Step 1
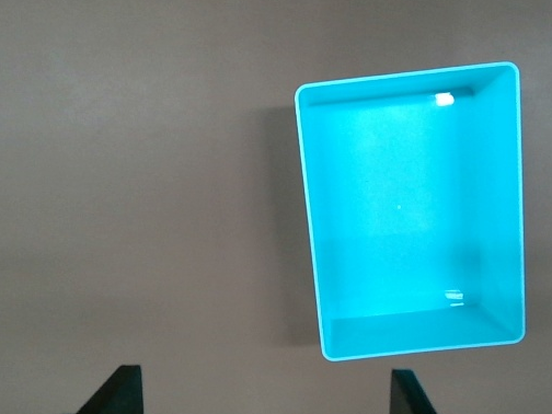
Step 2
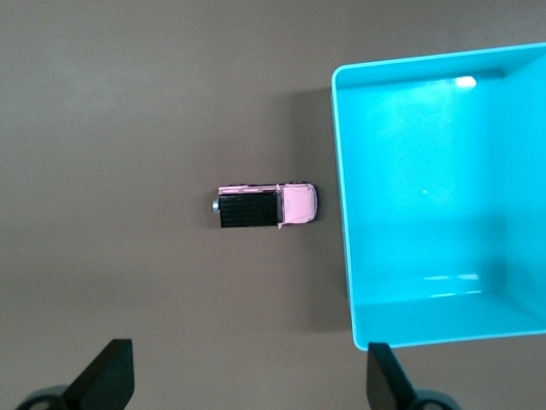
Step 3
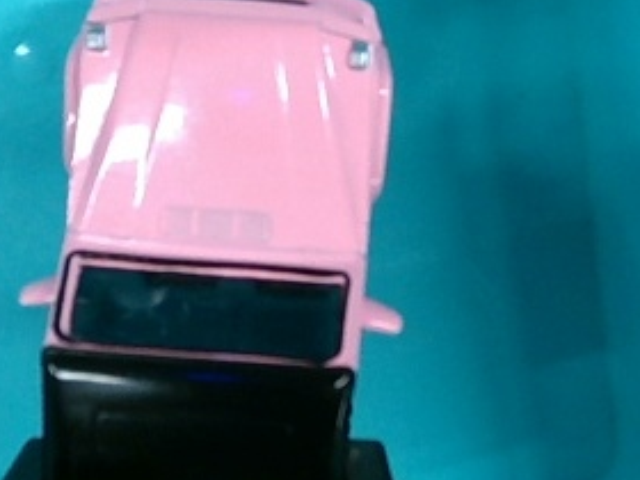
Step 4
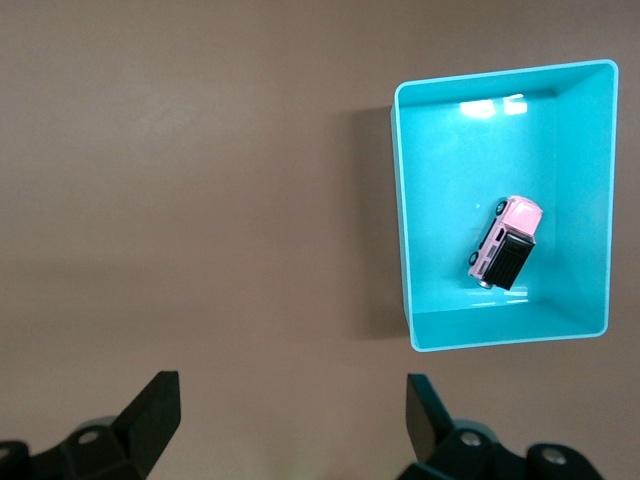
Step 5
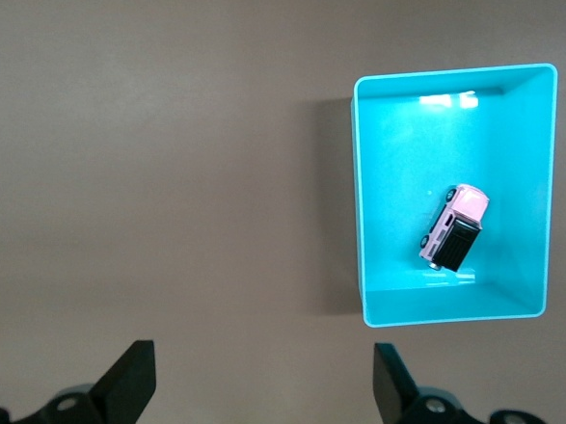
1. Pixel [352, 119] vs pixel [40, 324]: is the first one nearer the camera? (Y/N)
Y
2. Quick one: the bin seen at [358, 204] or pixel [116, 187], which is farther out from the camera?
pixel [116, 187]
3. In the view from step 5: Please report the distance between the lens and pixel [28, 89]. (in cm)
55.8 cm
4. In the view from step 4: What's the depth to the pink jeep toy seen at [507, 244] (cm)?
50.1 cm
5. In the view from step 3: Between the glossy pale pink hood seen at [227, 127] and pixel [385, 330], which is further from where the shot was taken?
pixel [385, 330]
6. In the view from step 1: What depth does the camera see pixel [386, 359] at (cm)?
59.3 cm
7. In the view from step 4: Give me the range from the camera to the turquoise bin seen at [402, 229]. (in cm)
45.6 cm
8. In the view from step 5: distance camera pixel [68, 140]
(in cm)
56.8 cm
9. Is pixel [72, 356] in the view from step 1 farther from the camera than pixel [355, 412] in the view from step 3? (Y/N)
Y
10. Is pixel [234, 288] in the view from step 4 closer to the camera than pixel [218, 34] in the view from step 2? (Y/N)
N
